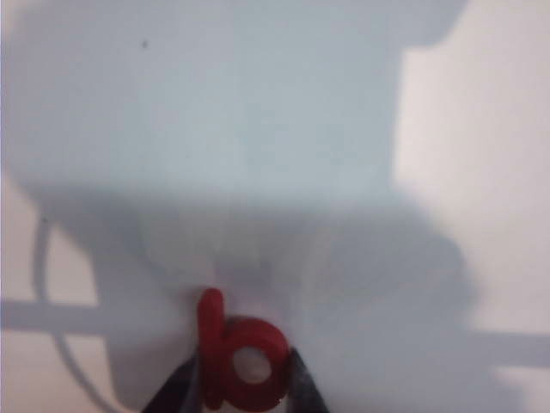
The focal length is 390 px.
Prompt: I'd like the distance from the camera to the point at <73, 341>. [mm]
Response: 113 mm

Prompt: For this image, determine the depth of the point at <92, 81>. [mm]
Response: 89 mm

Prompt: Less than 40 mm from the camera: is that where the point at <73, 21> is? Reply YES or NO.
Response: NO

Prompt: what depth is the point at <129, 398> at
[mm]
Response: 118 mm

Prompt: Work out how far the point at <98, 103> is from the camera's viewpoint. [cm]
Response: 9.0 cm

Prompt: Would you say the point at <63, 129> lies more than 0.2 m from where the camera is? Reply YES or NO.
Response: NO

